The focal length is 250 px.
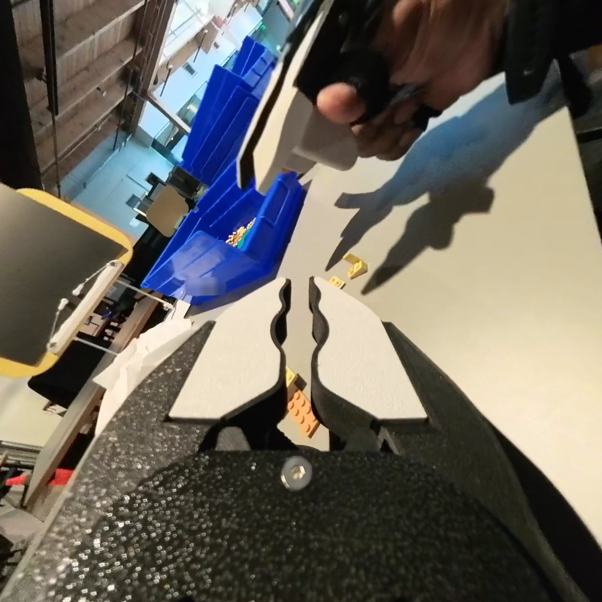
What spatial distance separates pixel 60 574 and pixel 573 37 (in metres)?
0.295

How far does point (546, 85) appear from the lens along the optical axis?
178 mm

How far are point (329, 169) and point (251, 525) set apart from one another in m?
0.422

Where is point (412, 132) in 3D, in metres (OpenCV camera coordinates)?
(0.085, -0.129, 0.193)

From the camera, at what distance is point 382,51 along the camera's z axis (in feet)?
0.449

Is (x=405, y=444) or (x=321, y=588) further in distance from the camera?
(x=405, y=444)

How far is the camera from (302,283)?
27.2 cm

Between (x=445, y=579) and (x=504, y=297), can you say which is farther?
(x=504, y=297)

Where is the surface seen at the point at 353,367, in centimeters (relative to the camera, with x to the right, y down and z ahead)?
(1.6, 2.0, 7.6)

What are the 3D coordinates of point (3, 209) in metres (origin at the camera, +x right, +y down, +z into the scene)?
(-0.585, -0.179, 0.496)

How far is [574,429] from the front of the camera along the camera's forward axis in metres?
0.090

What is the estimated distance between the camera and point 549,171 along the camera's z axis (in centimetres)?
14.4

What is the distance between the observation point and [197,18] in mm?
4988

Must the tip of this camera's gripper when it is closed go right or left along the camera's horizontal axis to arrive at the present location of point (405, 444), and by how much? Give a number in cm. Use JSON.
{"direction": "right", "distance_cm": 2.5}

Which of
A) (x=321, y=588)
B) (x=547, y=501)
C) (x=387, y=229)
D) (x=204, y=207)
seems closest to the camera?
(x=321, y=588)

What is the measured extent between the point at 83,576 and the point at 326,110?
17.9cm

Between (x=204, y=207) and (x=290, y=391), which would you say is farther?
(x=204, y=207)

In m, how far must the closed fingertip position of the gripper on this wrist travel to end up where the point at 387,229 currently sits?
0.118

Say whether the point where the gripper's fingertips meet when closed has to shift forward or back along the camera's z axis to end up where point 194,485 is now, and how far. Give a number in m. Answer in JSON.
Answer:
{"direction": "back", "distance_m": 0.096}

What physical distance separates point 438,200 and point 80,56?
6933 millimetres

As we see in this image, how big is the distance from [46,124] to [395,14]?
6795 mm

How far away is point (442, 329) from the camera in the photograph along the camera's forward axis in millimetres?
141

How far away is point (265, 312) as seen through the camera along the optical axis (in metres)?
0.099

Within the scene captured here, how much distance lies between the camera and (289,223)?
379 millimetres

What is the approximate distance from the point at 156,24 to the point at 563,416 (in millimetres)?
7403

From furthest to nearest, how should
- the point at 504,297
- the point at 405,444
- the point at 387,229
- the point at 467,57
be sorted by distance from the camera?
the point at 387,229, the point at 467,57, the point at 504,297, the point at 405,444

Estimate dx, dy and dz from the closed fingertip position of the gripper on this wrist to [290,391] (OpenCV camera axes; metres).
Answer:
(-0.007, 0.078, 0.047)
